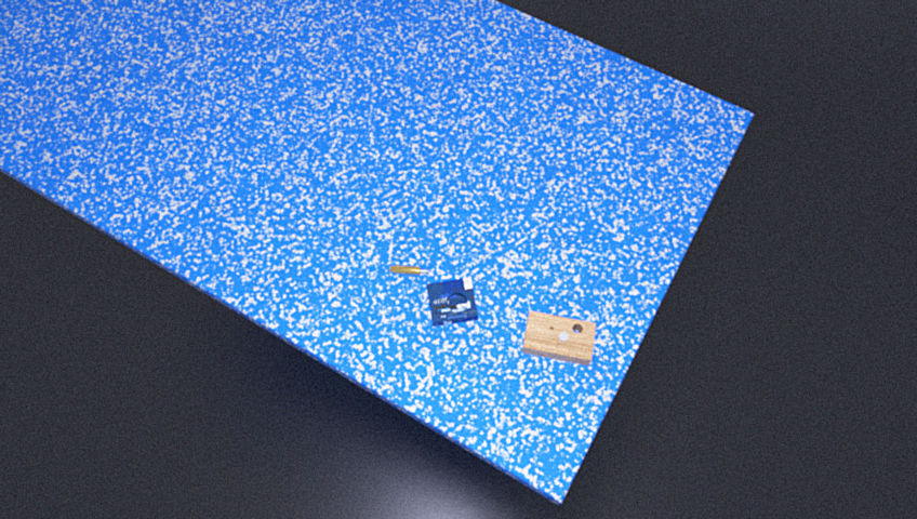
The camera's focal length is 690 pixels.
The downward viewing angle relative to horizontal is 65 degrees.
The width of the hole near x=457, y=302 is 2.8 cm.
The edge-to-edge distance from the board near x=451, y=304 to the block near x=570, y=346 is 6.5 cm.
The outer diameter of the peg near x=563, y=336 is 1.2 cm.
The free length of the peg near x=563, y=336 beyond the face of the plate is 0.6 cm.
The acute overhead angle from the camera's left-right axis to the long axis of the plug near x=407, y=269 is 4 degrees.
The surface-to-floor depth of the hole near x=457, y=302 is 0.8 cm.
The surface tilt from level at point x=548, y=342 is 0 degrees.
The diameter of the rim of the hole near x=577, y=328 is 1.3 cm.
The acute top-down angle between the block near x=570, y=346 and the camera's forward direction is 79 degrees.
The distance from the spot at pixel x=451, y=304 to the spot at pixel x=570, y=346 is 16.6 cm.
